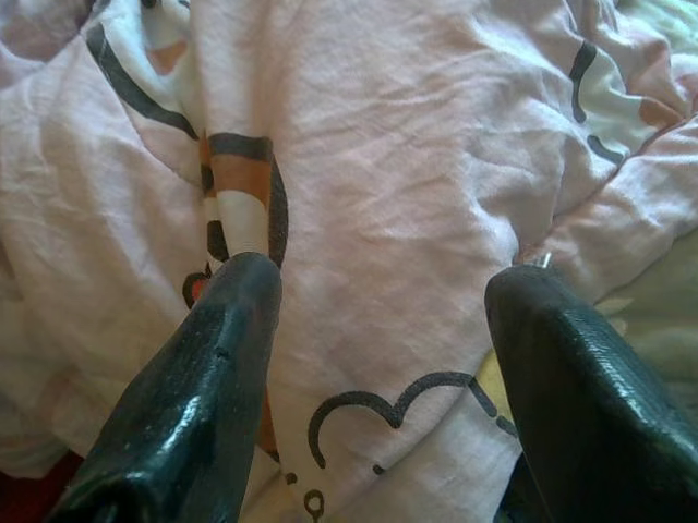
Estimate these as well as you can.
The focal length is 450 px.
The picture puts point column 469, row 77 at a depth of 173 mm.
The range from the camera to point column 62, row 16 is 250 mm.
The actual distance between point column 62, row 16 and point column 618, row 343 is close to 312 mm.
